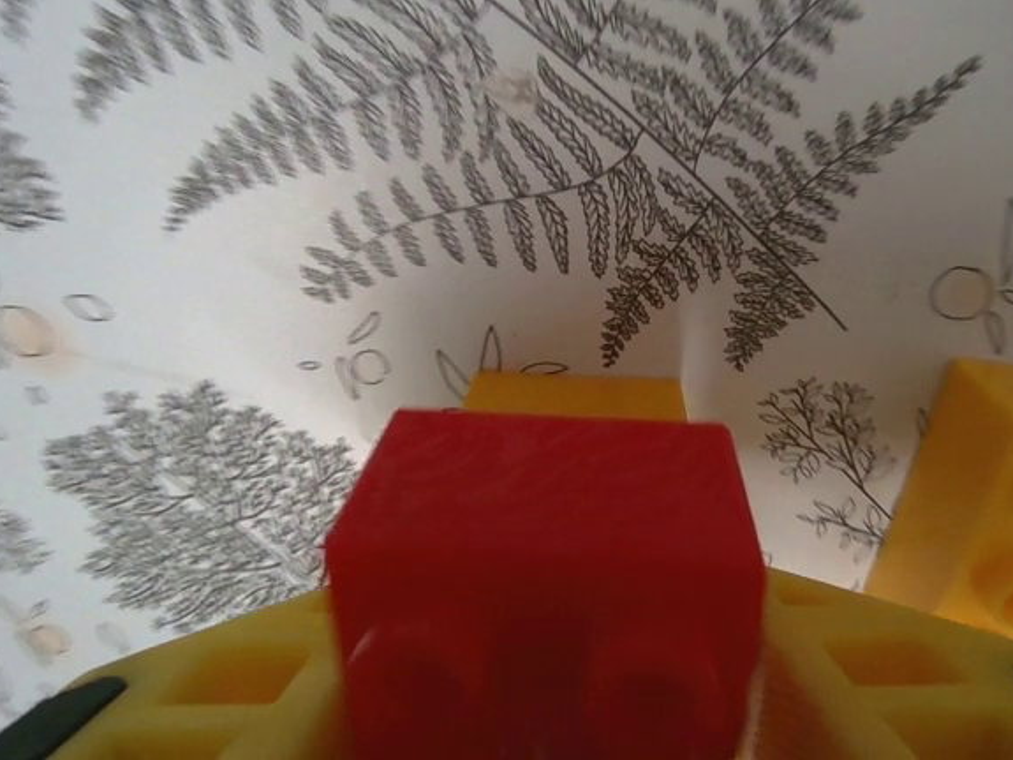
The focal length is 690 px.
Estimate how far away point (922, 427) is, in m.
0.105
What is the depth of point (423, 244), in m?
0.099
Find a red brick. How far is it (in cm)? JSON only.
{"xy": [547, 568], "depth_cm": 5.9}
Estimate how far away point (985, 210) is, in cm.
9.1
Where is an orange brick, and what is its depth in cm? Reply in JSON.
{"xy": [569, 392], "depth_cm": 10.2}
